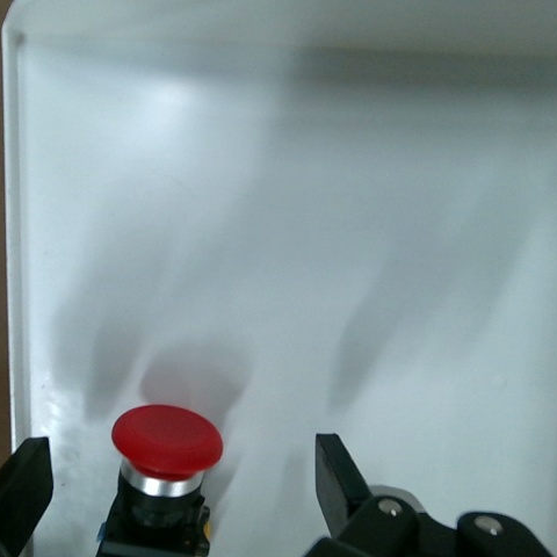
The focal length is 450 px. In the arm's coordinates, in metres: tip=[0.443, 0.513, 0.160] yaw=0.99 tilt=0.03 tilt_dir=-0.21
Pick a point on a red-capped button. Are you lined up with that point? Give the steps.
Red-capped button: pixel (168, 439)
Where the gripper would land: (189, 375)
Error right in the image: about -0.008 m
Error up in the image: about -0.017 m
Image right, in the arm's axes = (cos(yaw), sin(yaw)) = (cos(0.99), sin(0.99)) = (0.549, 0.836)
Image up, in the arm's axes = (-sin(yaw), cos(yaw)) = (-0.836, 0.549)
Move = error right * image right + error up * image up = -0.008 * (0.549, 0.836) + (-0.017) * (-0.836, 0.549) = (0.010, -0.016) m
New position = tip + move = (0.443, 0.513) + (0.010, -0.016) = (0.453, 0.497) m
Length of the move = sqrt(0.010^2 + (-0.016)^2) = 0.019 m
Lined up (within 0.02 m)? 0.019 < 0.02, so yes
